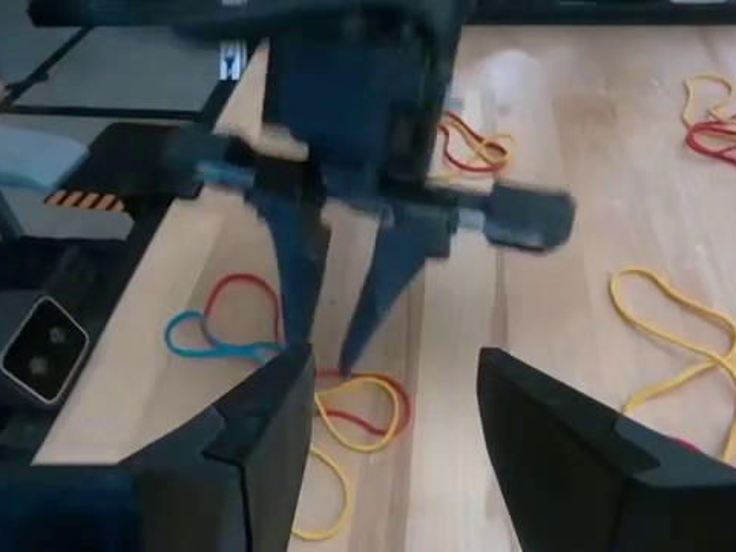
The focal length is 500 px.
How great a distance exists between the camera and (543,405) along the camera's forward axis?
3.06 inches

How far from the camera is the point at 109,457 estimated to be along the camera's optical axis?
0.238m

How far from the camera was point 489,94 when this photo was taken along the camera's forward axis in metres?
0.424

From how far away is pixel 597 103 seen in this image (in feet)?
1.341

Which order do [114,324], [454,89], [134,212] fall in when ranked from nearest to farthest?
[114,324] < [134,212] < [454,89]

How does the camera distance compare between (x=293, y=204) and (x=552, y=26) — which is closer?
(x=293, y=204)

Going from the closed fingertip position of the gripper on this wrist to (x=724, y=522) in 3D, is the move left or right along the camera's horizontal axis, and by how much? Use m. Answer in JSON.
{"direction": "right", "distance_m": 0.025}

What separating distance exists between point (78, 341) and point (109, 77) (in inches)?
94.66

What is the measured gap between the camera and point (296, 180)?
215mm

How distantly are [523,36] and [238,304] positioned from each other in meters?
0.392

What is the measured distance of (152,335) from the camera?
0.283m

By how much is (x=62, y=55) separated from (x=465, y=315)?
2.845 m

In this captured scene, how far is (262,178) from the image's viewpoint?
0.712 feet

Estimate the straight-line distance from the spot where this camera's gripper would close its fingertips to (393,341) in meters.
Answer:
0.165

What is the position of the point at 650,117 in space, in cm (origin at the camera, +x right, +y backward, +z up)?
(22.1, -39.3, 12.4)

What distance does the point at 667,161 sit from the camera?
358 millimetres

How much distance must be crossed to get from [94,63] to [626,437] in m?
2.809

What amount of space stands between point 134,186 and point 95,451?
0.647 feet

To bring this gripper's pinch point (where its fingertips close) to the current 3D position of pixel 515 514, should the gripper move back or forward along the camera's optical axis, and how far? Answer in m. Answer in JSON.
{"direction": "back", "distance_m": 0.023}

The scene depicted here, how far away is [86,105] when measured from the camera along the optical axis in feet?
6.804

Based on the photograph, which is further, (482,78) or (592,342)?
(482,78)

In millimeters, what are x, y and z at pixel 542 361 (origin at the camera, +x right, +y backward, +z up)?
(90, -261, -44)

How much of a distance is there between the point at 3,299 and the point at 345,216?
0.199 metres

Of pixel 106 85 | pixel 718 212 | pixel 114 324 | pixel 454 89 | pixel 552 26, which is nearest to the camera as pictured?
pixel 114 324

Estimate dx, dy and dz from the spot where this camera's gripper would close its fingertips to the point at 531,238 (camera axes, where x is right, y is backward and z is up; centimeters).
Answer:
(5.6, -8.8, 3.4)

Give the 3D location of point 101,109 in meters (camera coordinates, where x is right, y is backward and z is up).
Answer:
(-1.110, -2.038, 0.694)

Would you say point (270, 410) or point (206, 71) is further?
point (206, 71)
